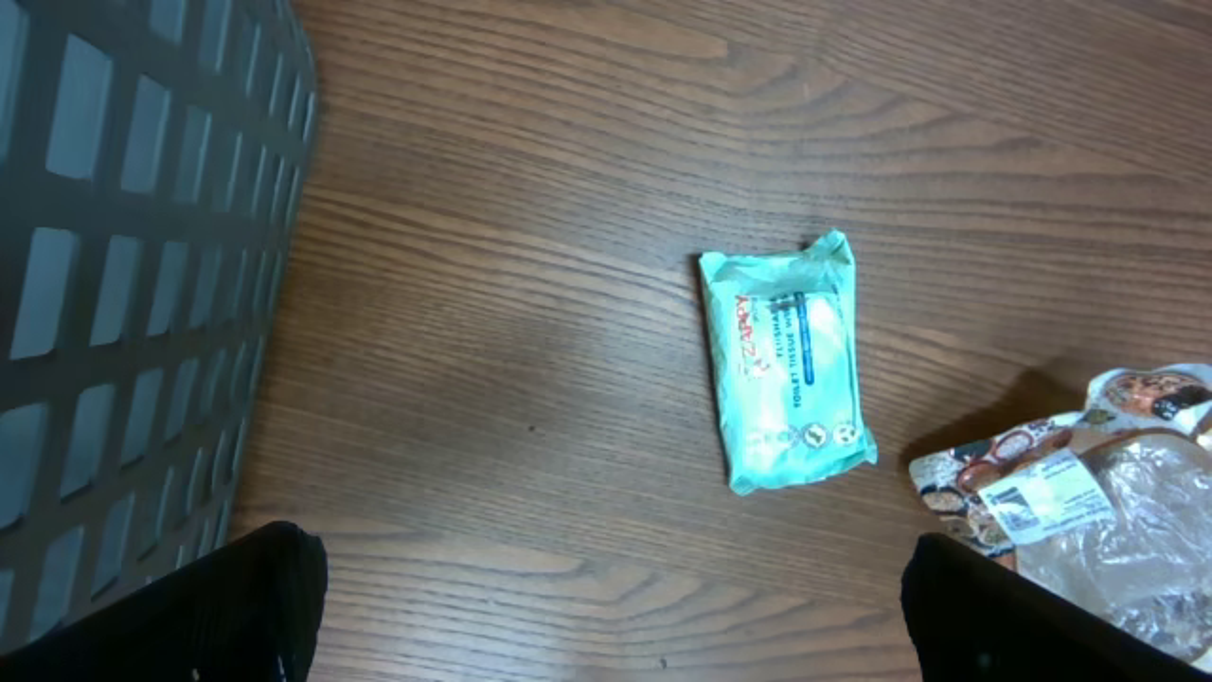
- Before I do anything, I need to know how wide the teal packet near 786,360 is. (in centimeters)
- 7.2cm or so.
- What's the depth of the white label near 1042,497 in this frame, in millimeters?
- I'd estimate 311mm.
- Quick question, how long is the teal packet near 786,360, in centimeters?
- 12.1cm or so.
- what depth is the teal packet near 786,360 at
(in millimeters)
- Approximately 308mm.
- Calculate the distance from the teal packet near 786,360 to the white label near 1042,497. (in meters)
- I'd say 0.150m.
